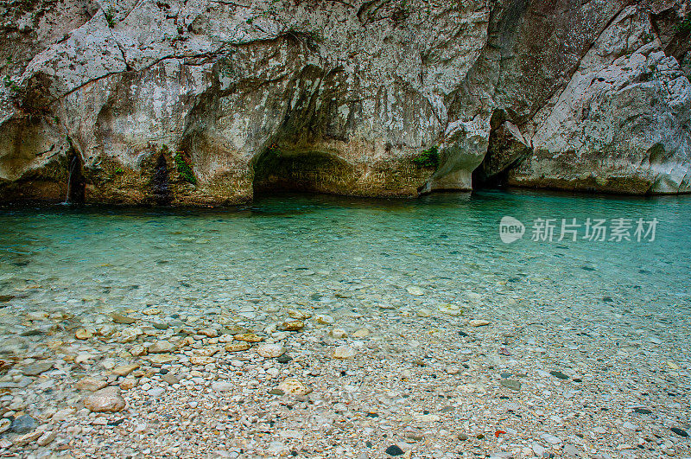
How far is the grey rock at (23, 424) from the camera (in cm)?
223.8
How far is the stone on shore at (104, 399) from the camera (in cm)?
245.7
